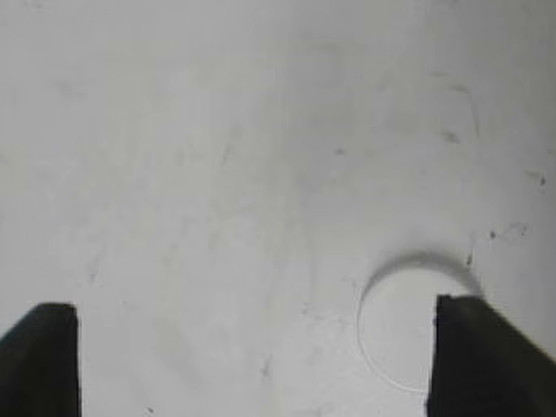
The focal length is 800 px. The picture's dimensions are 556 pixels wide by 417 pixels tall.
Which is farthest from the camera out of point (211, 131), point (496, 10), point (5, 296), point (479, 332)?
point (5, 296)

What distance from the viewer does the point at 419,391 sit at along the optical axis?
25.3 cm

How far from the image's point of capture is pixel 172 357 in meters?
0.273

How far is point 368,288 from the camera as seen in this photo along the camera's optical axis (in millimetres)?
254

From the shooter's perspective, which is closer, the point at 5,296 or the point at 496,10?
the point at 496,10

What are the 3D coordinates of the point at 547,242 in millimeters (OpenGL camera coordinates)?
(81, -10, -244)

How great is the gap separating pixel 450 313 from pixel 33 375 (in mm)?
55

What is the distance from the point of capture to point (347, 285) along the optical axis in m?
0.258

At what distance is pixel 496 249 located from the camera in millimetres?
247

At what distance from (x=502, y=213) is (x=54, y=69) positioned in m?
0.154

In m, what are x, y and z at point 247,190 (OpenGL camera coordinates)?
(-0.010, 0.006, -0.262)

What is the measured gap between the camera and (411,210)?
25.1 centimetres

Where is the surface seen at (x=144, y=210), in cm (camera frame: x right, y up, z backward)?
(-4.5, -0.1, -27.0)

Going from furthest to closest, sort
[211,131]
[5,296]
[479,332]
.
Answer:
1. [5,296]
2. [211,131]
3. [479,332]

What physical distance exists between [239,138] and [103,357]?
9.0cm

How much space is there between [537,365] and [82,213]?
204 mm

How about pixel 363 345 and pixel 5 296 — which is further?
pixel 5 296

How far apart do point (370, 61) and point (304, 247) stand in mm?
63

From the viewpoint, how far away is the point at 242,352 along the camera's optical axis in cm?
26.8

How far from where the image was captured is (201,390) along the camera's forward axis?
0.893ft

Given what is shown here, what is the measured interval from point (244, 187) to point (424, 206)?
5.8cm

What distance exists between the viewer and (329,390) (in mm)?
263

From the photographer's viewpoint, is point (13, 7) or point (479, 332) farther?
point (13, 7)
